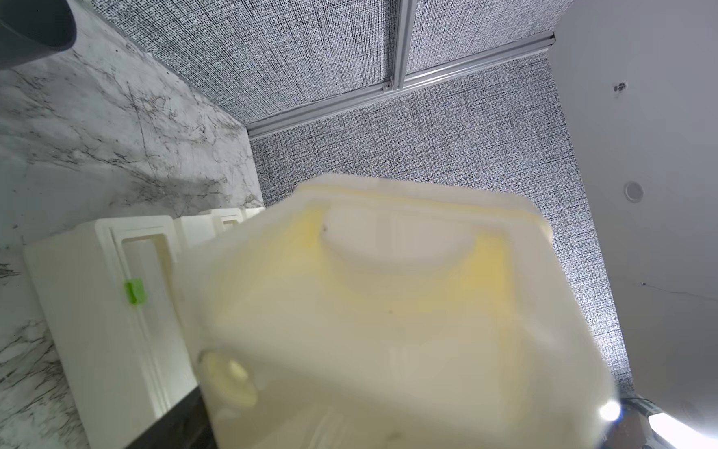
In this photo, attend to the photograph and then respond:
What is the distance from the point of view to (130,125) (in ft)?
1.250

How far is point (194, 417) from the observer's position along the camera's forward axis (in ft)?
0.239

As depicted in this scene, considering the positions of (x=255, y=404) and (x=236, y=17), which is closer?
(x=255, y=404)

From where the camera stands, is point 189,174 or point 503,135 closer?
point 189,174

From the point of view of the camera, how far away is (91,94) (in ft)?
1.101

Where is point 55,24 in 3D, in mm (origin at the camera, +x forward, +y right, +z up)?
(225, -246, 152)

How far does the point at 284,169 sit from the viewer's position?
837 mm

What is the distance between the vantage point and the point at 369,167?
0.824m

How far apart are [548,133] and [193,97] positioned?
0.919m

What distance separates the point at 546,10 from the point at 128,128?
0.961 m

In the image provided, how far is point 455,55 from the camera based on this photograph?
2.535 ft

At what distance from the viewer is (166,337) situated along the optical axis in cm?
27.2

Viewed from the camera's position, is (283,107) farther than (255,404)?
Yes

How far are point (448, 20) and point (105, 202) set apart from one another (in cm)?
72.4

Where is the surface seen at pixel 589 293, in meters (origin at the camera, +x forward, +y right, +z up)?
(0.775, 0.667, -0.185)

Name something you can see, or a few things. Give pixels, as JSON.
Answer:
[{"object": "black cup", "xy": [18, 18]}]

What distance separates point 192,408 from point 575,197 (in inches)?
38.65

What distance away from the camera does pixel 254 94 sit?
2.217 ft
